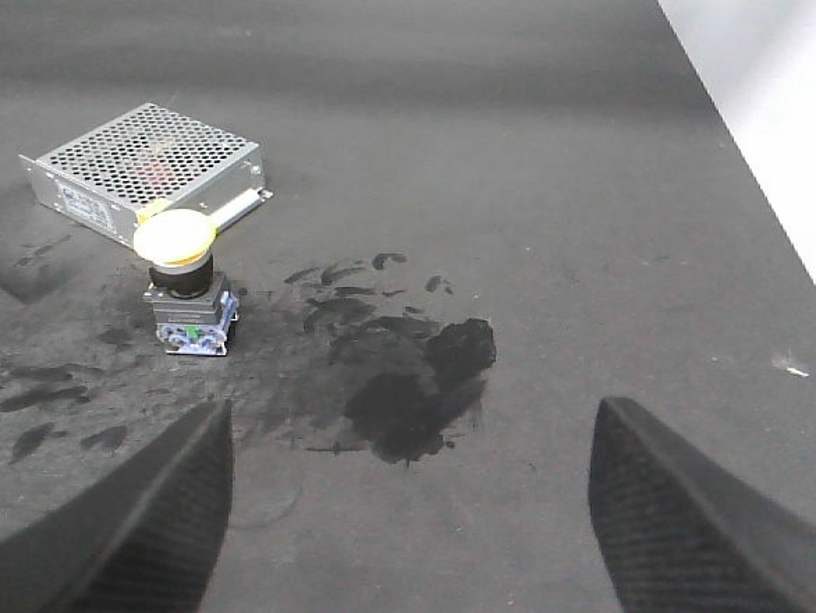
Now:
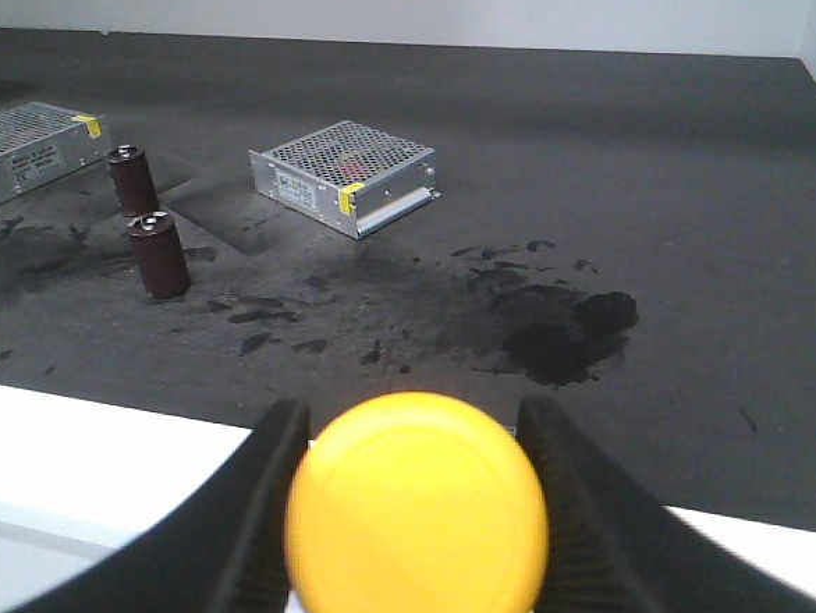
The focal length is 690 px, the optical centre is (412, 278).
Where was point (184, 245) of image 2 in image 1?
out of view
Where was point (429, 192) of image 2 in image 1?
[258, 194]
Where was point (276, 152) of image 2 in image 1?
[55, 157]
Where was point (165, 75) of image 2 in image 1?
out of view
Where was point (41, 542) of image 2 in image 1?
out of view
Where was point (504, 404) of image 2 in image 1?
[346, 499]
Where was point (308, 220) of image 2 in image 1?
[106, 242]
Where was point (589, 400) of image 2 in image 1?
[444, 478]
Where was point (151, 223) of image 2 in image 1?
out of view
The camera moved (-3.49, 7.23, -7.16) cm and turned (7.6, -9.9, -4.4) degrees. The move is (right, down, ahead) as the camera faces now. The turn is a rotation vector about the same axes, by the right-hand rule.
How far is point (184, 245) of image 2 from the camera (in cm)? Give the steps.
Match in image 1: out of view, so can't triangulate
Depth: about 52.3 cm
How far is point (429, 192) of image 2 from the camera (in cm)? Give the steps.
Match in image 1: (258, 194)
Lens distortion: small
Corrected for the turn = (258, 194) rotated by (-7.6, 9.9, 4.4) degrees = (384, 280)
Disparity in y = 280 - 192 = 88 px
Pixels from centre = 280 - 278 = 2 px
Depth = (focal length * move down - pixels from centre * move ahead) / disparity = (690 * 7.23 - 2 * (-7.16)) / 88 = (4988.7 - (-14.32)) / 88 = 5003.02 / 88 = 56.9 cm
